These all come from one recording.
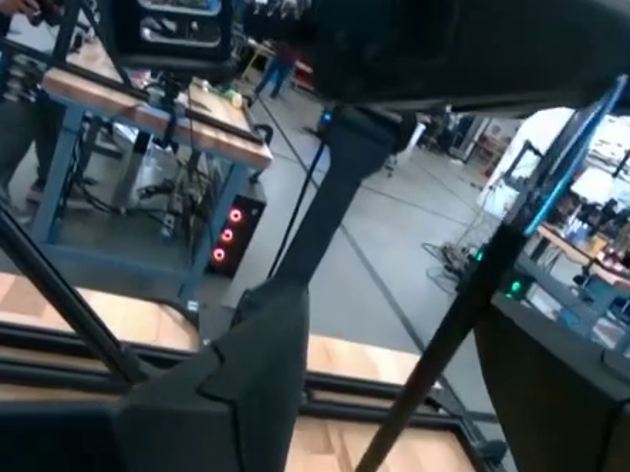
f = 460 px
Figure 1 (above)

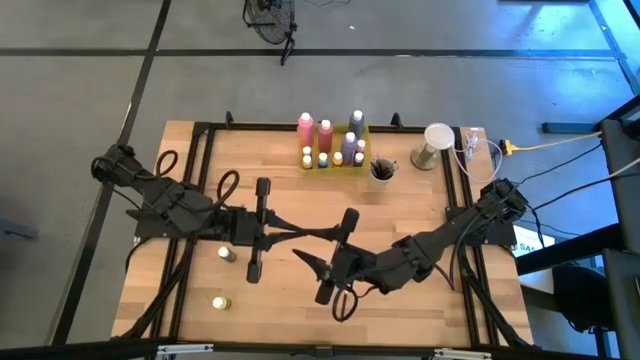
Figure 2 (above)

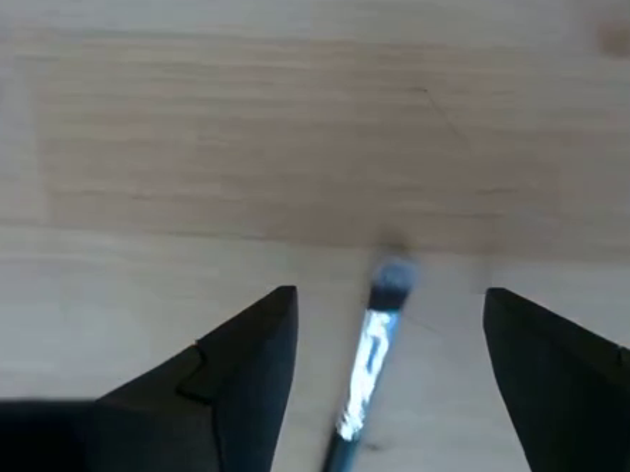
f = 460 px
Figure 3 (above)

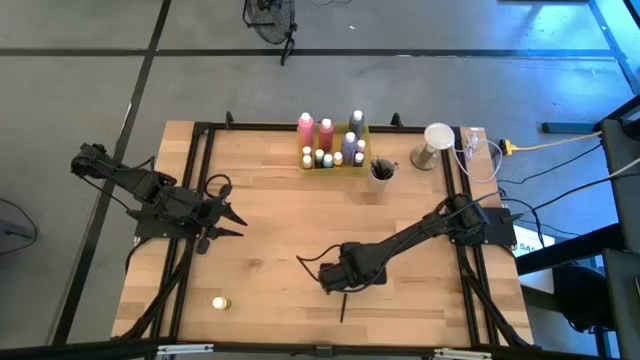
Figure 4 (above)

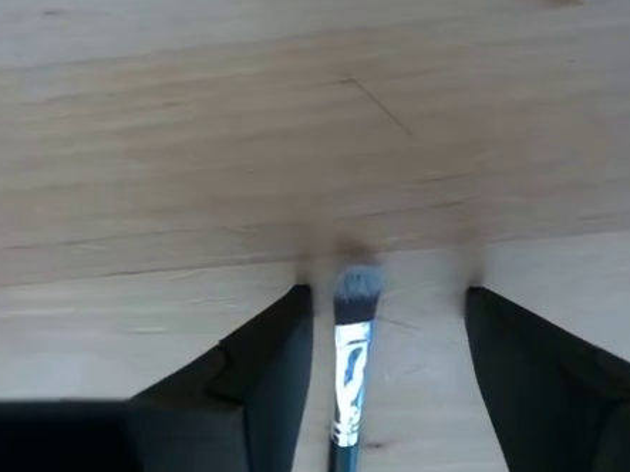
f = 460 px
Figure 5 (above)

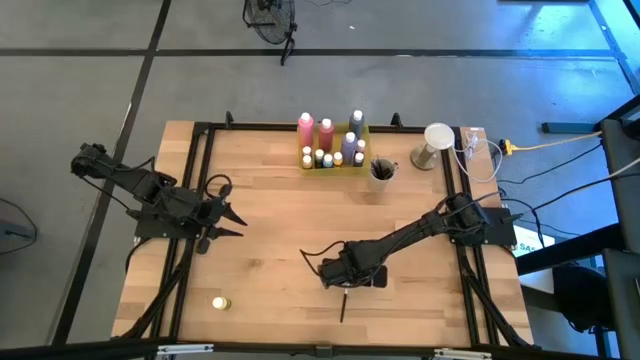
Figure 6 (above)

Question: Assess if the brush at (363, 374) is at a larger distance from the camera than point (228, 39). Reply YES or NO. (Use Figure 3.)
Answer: YES

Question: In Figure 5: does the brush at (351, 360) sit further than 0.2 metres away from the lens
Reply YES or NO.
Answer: NO

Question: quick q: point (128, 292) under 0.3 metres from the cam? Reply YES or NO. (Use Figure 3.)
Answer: YES

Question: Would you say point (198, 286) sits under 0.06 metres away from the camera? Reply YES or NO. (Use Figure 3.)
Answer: NO

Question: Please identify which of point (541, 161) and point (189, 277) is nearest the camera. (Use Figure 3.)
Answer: Point (541, 161)

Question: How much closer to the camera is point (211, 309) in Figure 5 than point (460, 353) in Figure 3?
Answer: 0.02 metres

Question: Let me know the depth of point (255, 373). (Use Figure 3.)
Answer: 0.07 metres

